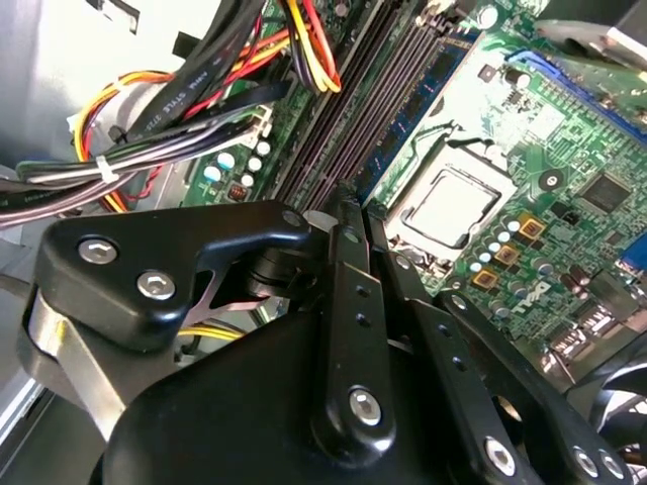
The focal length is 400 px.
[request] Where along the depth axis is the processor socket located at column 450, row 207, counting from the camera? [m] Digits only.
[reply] 0.198
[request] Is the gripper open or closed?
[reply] The gripper looks closed or nearly closed, with its black fingers close together.
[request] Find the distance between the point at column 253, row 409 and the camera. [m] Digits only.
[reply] 0.062
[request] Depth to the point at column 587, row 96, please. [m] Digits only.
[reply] 0.163
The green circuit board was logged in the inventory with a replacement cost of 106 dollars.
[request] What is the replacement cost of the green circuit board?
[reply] 106 dollars
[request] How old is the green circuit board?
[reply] The photo doesn't show the circuit board's age, so I can't tell.
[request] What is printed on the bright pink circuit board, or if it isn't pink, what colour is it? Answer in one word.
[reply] Green
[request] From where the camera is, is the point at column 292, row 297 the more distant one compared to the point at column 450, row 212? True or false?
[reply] False.
